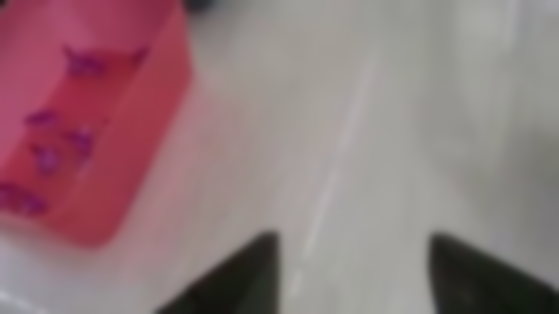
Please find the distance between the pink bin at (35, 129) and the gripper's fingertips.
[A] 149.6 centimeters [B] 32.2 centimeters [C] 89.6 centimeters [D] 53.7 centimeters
B

